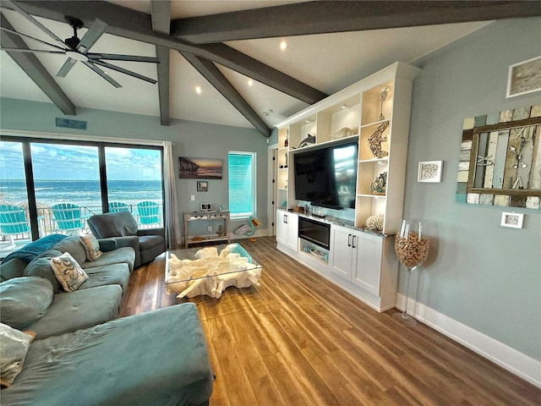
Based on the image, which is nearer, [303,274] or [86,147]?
[303,274]

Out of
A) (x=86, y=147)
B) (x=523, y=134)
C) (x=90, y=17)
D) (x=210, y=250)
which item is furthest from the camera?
(x=86, y=147)

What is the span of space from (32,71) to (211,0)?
2830 mm

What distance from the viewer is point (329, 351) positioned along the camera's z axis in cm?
187

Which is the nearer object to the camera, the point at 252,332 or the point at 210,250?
the point at 252,332

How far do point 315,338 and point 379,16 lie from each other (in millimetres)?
2817

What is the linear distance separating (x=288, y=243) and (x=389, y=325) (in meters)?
2.21

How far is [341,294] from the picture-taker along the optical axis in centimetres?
282

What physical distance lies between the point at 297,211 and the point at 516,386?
304 cm

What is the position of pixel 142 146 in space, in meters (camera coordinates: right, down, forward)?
(-2.70, -1.19, 4.56)

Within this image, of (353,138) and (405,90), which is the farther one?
(353,138)

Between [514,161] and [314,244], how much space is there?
2491mm

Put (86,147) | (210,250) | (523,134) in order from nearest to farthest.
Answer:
(523,134)
(210,250)
(86,147)

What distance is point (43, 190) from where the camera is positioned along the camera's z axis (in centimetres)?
394

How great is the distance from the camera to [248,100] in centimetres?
428

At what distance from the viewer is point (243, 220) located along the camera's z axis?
5.49 m

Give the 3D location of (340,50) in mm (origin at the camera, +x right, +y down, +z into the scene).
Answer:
(806, -1763, 2498)

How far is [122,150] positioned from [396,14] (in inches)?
192

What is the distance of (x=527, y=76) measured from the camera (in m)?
1.60

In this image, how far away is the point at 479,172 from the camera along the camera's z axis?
6.05ft

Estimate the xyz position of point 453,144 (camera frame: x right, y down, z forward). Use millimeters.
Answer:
(1711, -549, 2021)

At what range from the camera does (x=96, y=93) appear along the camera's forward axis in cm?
368

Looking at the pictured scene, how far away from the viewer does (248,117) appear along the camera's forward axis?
4574mm
